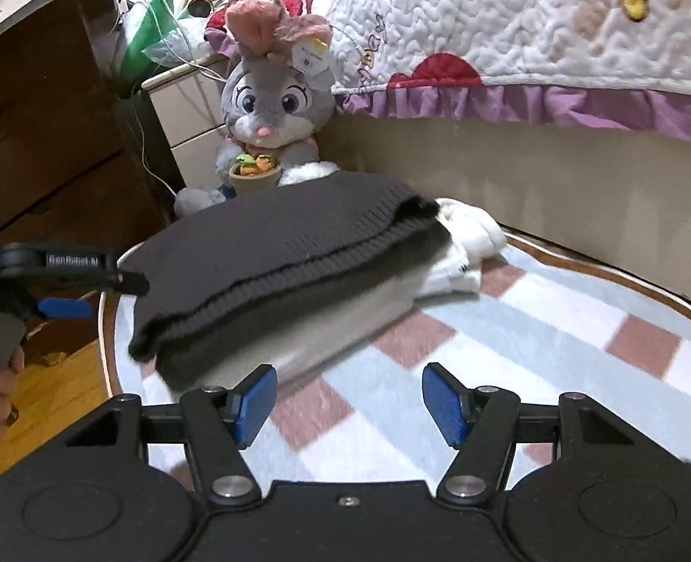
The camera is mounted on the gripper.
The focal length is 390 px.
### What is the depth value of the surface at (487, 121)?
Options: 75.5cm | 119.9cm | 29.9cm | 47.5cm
47.5cm

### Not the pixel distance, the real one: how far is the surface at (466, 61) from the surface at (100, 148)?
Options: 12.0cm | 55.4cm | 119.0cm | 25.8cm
55.4cm

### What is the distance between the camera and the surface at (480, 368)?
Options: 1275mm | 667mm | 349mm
349mm

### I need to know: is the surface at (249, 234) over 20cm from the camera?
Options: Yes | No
Yes

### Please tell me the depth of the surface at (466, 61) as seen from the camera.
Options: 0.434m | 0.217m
0.434m

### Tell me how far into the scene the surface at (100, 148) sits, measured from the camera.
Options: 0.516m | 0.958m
0.516m

